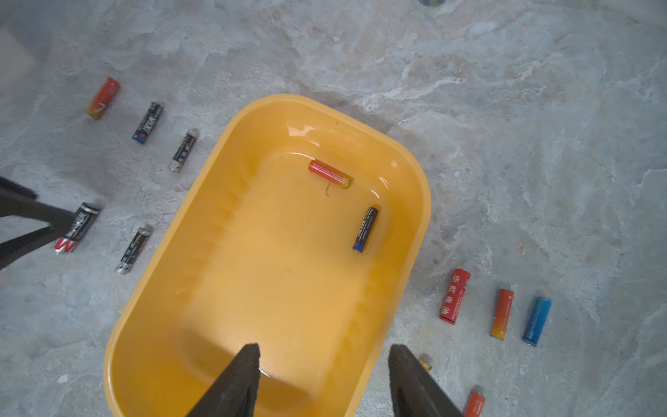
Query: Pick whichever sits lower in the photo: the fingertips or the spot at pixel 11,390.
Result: In the photo, the spot at pixel 11,390 appears lower than the fingertips.
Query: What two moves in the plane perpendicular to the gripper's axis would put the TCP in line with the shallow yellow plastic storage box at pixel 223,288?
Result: It's 97 mm to the left and 68 mm down.
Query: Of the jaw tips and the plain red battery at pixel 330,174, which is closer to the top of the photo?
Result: The plain red battery at pixel 330,174 is closer to the top edge than the jaw tips.
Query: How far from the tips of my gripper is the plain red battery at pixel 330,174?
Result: That's about 167 mm.
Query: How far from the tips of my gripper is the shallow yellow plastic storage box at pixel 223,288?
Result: That's about 163 mm.
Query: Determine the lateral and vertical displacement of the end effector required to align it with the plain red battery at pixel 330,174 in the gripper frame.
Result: In the gripper's frame, pointing the fingers straight at the plain red battery at pixel 330,174 calls for a shift of 5 mm to the right and 22 mm up.
